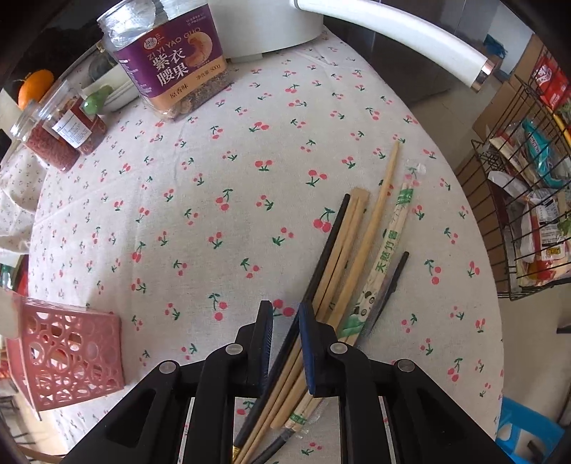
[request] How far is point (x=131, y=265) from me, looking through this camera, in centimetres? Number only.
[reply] 14.9
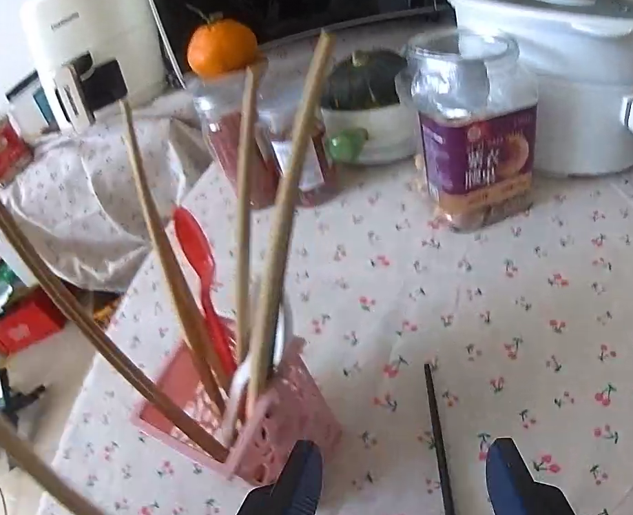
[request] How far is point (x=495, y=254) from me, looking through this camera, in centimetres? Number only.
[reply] 33.4
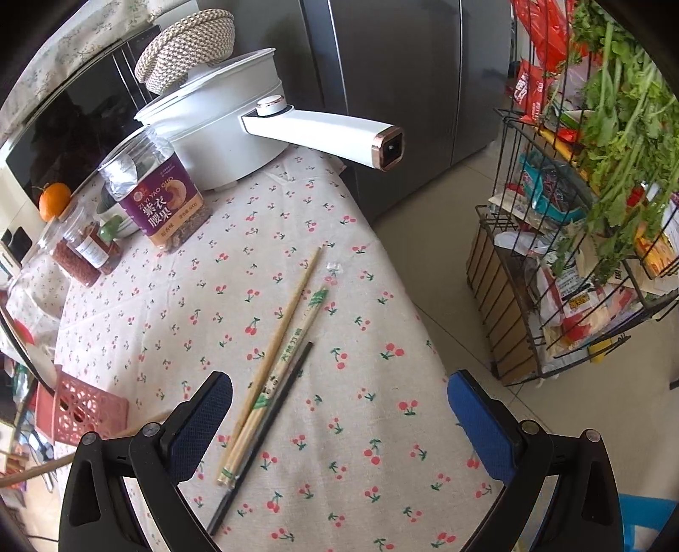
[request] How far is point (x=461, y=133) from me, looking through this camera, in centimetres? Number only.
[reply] 62.3
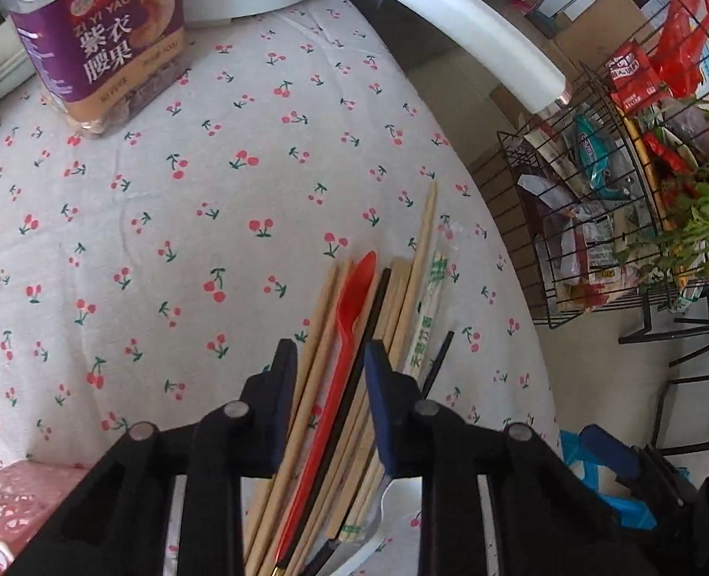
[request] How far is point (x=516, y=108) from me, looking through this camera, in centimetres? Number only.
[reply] 71.1
